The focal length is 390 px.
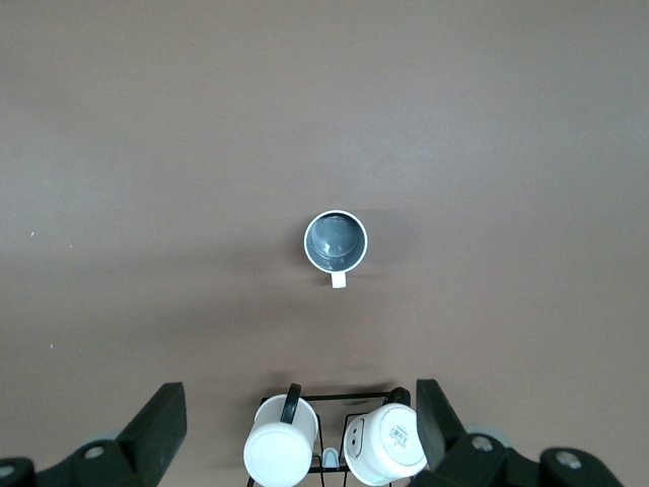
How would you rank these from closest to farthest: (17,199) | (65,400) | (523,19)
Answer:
(523,19) < (17,199) < (65,400)

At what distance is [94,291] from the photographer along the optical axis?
2.068ft

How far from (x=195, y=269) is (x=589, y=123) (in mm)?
639

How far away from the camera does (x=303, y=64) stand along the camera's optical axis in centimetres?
57.4

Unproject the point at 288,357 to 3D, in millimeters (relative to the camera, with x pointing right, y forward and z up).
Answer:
(-63, 638, -183)

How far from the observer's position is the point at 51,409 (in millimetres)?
660

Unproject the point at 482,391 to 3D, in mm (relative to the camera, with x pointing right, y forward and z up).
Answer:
(254, 638, -239)

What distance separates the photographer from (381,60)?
0.571 metres

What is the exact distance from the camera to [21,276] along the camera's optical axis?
2.063 feet

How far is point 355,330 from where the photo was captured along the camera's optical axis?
63.0cm

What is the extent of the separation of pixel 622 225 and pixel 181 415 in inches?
26.91

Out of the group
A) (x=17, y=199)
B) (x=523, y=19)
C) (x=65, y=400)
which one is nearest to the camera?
(x=523, y=19)

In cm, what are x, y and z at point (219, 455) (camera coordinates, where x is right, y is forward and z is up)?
(-18.4, 66.5, -35.9)

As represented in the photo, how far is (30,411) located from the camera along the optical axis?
0.661m

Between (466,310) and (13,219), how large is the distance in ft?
2.405

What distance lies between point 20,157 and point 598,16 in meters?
0.885

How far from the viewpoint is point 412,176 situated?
1.948 ft

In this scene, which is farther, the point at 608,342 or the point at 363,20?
the point at 608,342

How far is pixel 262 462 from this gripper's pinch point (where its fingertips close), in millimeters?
395

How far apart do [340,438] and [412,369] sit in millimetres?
169

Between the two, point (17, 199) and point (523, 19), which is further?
point (17, 199)

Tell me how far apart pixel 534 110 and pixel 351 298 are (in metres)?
0.394

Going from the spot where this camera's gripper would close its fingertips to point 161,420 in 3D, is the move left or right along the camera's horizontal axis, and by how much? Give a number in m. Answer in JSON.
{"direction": "left", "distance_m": 0.044}

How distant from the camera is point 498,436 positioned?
64.7 cm

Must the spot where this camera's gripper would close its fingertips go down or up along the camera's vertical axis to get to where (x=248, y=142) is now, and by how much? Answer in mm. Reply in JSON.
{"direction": "up", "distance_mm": 215}

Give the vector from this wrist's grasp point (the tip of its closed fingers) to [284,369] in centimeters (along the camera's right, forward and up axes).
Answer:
(-5.9, 47.7, -14.4)

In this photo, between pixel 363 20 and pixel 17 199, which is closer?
pixel 363 20
